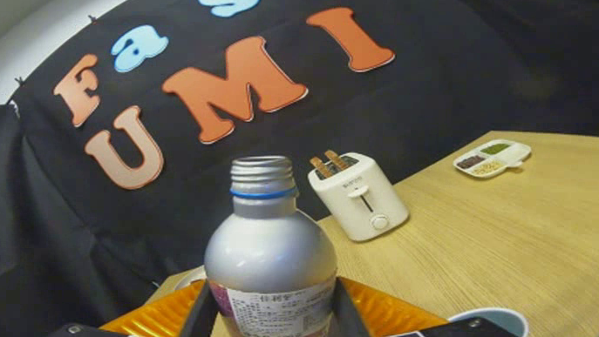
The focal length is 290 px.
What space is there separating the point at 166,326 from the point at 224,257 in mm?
42

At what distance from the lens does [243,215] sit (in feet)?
0.388

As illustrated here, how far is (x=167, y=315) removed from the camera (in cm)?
9.1

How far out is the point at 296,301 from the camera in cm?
10.8

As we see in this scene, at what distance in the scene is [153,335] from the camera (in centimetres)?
7.5

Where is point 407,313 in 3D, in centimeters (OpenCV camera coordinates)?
(4.6, 6.6, 9.7)

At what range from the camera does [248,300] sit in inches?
4.20

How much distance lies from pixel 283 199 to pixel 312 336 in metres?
0.082

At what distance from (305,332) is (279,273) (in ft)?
0.146

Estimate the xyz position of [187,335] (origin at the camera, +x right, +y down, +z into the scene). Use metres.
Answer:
(-0.038, 0.069, 0.080)

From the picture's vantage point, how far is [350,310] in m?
0.106

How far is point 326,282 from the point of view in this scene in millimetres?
117

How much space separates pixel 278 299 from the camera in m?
0.106

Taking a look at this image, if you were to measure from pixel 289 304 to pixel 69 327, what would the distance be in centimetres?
8.9

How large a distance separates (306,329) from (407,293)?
0.239 meters

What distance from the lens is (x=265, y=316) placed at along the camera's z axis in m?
0.108

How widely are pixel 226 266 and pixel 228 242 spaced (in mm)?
12

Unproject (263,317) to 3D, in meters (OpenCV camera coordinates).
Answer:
(-0.014, 0.074, 0.108)
